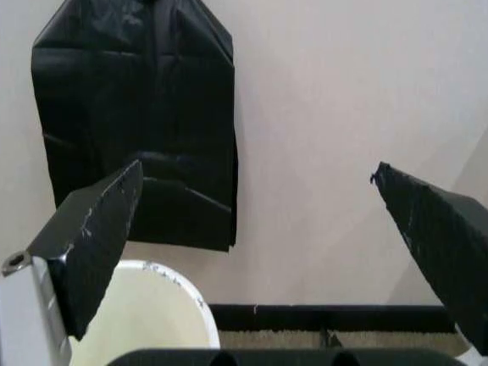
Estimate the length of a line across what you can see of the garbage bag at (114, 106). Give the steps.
Actual size ≈ 29.9 cm
Edge pixels: (38, 110), (233, 101)
Size in pixels = √((233 - 38)² + (110 - 101)²) = 195 px
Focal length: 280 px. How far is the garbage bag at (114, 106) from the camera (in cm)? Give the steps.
Distance from the camera = focal length × actual size / size in pixels = 280 × 29.9 / 195 = 42.9 cm
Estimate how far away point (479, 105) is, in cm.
46.2
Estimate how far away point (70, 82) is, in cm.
40.6
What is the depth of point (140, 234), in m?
0.465
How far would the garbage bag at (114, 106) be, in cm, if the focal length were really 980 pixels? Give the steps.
Distance from the camera = focal length × actual size / size in pixels = 980 × 29.9 / 195 = 150.3 cm
